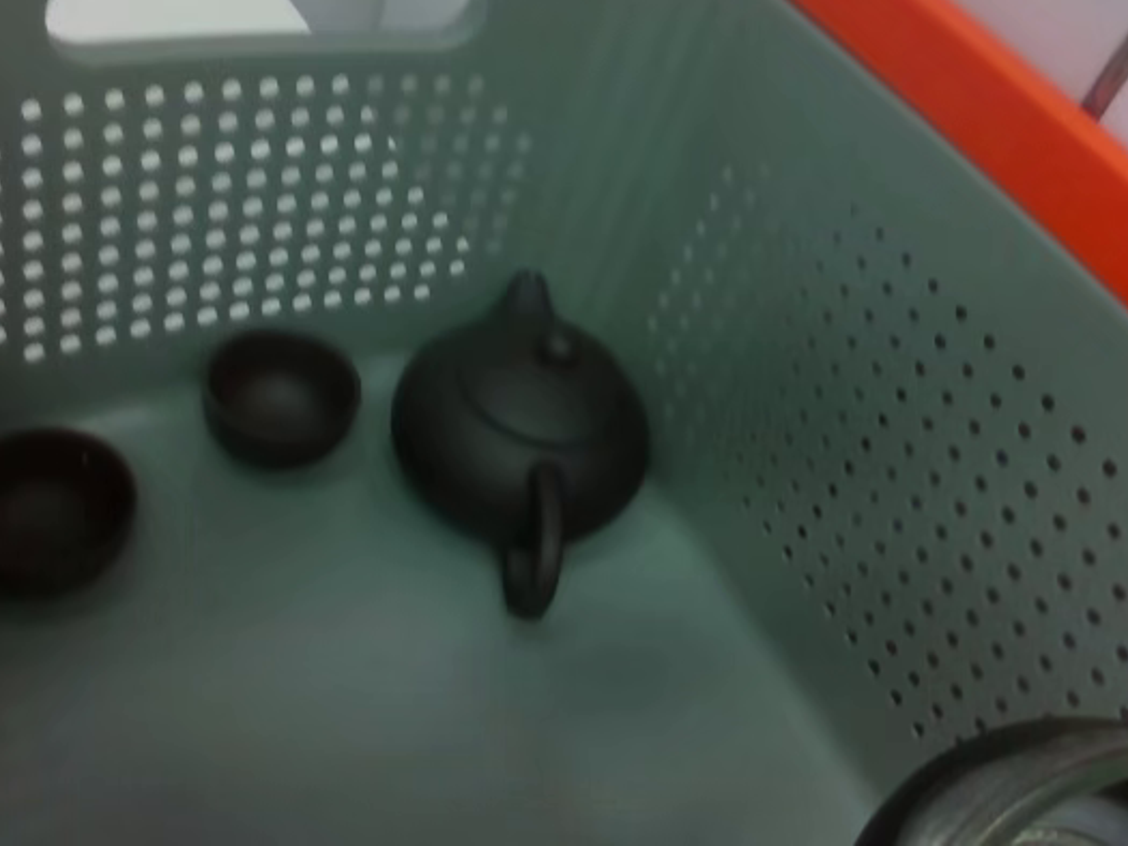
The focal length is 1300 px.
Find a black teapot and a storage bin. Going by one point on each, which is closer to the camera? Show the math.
Black teapot: pixel (518, 417), depth ≈ 40.2 cm
Storage bin: pixel (886, 293), depth ≈ 35.7 cm
Compare the depths: 35.7 < 40.2
Closer to the camera: storage bin
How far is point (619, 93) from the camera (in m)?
0.409
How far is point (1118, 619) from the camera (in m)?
0.310
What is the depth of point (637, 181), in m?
0.430
